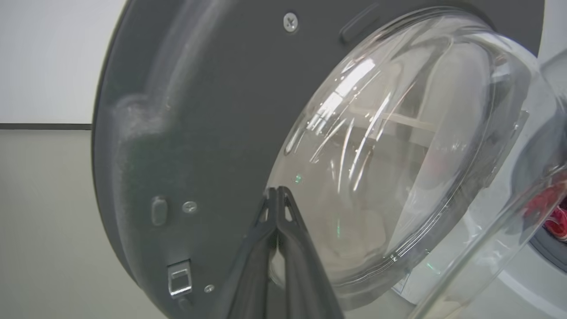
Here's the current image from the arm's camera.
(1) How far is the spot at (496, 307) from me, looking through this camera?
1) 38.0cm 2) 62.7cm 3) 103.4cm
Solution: 1) 38.0cm
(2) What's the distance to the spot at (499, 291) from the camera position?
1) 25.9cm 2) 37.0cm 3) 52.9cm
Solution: 2) 37.0cm
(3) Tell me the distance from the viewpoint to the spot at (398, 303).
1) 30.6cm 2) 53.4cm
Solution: 2) 53.4cm
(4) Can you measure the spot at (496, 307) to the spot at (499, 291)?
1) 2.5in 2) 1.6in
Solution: 2) 1.6in
